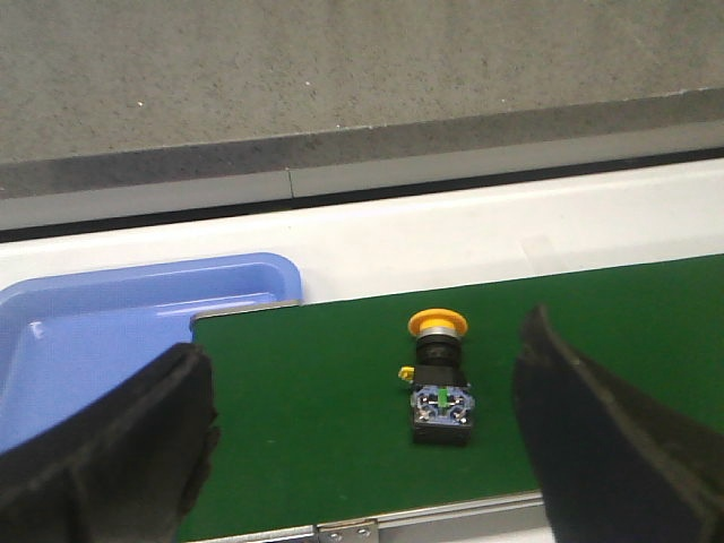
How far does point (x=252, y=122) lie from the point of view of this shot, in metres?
0.511 m
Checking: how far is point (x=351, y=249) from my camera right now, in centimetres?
52.9 cm
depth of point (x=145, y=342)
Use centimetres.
46.0 cm
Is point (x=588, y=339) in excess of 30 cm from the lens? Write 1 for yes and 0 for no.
1
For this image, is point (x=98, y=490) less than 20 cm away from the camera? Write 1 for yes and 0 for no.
1
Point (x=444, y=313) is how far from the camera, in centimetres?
36.7 cm
